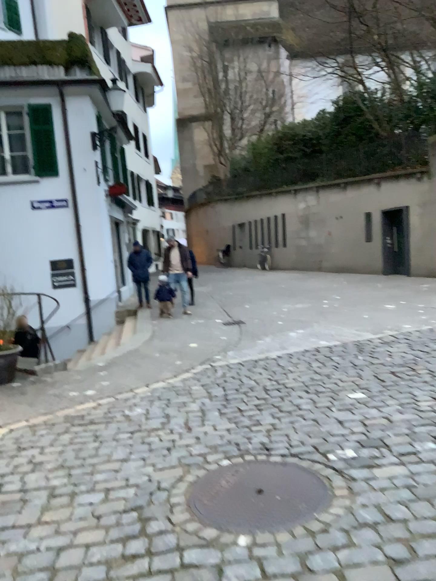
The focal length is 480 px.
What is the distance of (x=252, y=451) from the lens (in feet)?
9.84

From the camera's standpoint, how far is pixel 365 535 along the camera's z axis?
2.03 meters

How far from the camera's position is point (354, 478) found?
2543 mm

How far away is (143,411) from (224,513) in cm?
191

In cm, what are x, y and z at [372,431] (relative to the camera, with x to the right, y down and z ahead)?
(103, 97, 318)

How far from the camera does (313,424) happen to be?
342 cm

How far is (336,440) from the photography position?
3.09 metres

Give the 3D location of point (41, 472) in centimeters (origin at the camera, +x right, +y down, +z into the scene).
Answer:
(-111, 118, 302)

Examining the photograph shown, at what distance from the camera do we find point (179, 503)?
7.94 feet

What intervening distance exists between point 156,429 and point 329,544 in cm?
184

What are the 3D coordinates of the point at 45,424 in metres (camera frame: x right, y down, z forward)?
(-1.40, 1.15, 3.93)

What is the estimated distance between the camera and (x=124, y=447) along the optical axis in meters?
3.26

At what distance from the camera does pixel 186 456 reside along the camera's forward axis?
3002 mm

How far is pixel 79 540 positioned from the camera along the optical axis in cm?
220
